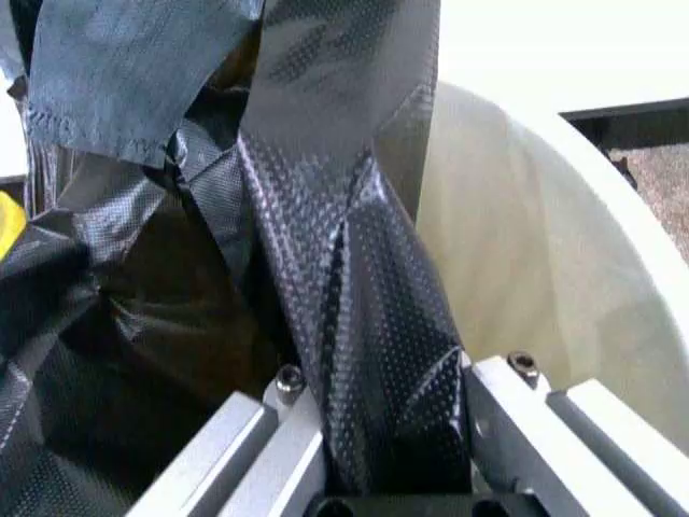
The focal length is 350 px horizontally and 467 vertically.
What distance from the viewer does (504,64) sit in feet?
1.247

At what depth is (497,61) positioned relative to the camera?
1.241 feet

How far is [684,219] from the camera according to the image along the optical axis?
0.403m

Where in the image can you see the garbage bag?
(366, 323)

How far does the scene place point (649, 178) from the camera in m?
0.430
